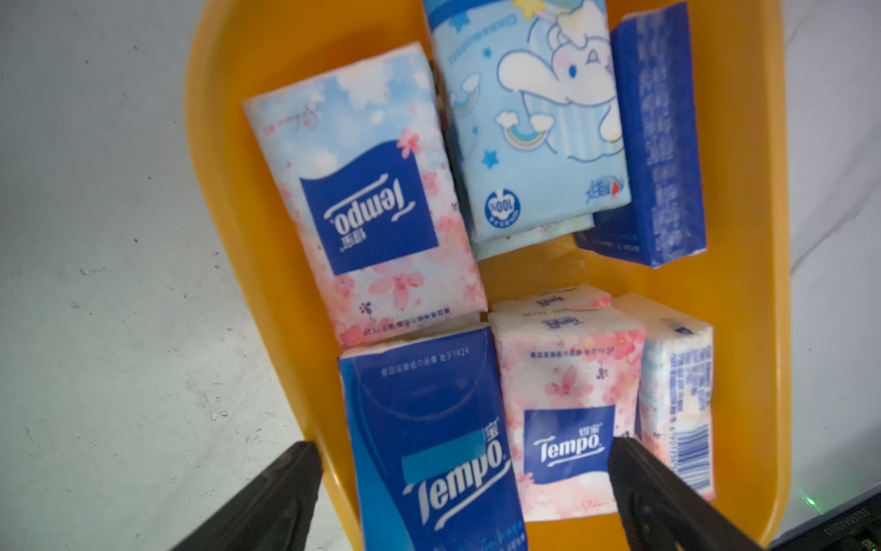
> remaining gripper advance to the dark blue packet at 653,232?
31 millimetres
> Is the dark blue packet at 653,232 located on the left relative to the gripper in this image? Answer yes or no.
No
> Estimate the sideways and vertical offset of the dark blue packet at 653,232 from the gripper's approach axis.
64 millimetres right; 55 millimetres up
